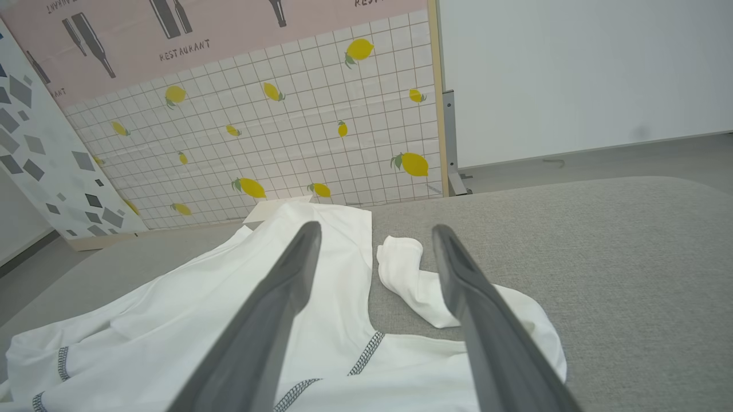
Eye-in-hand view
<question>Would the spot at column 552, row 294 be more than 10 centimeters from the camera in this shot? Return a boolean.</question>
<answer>True</answer>
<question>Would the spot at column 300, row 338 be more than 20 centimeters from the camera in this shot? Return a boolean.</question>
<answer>True</answer>
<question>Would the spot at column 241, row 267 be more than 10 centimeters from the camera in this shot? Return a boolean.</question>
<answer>True</answer>
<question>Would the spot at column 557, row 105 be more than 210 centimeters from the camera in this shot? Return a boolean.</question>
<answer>False</answer>
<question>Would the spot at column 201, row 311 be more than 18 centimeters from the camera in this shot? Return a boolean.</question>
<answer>True</answer>
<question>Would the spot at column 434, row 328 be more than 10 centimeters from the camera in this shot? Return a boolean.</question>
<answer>True</answer>
